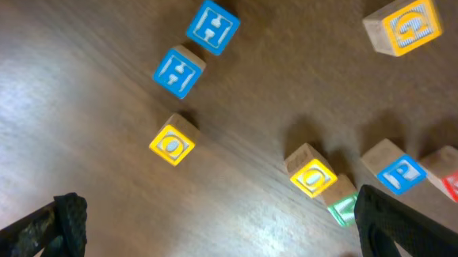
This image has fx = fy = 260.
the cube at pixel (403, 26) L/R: right
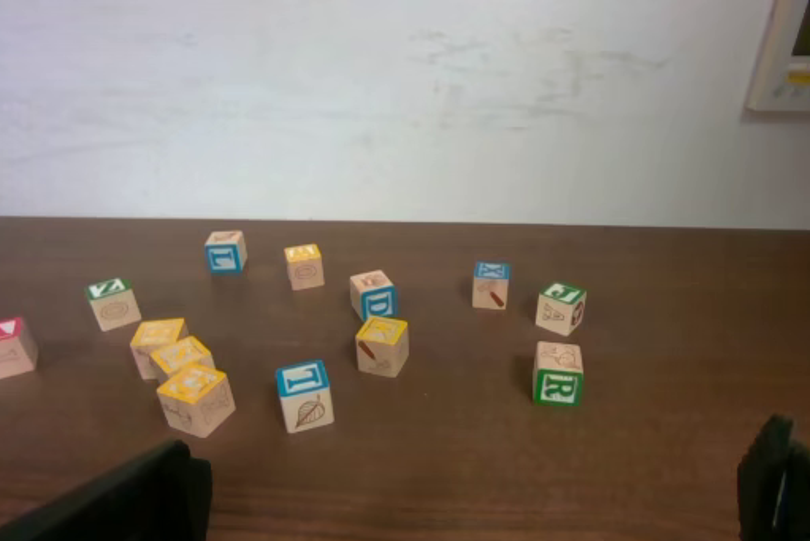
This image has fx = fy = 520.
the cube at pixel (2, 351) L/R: left
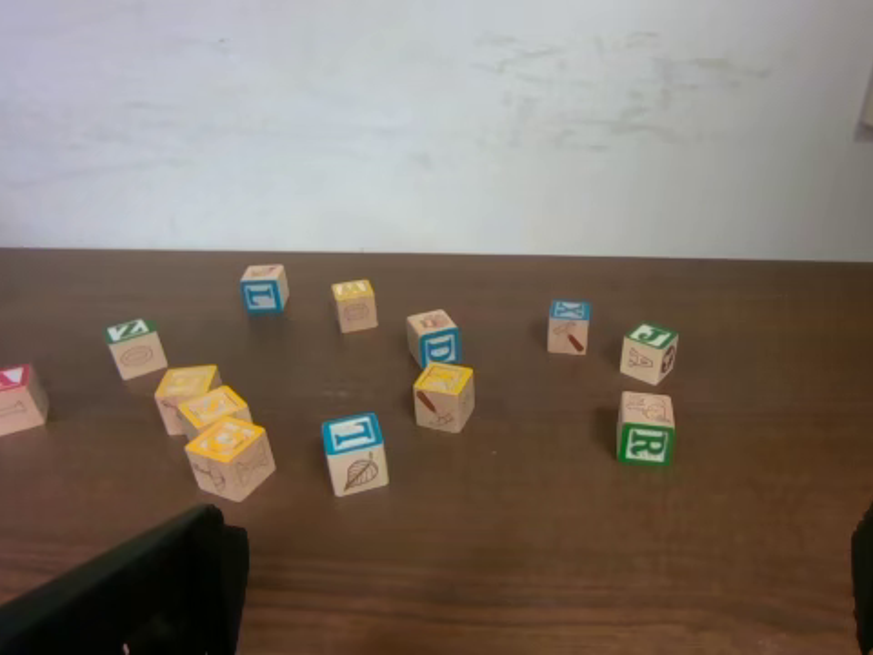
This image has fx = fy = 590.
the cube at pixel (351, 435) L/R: left
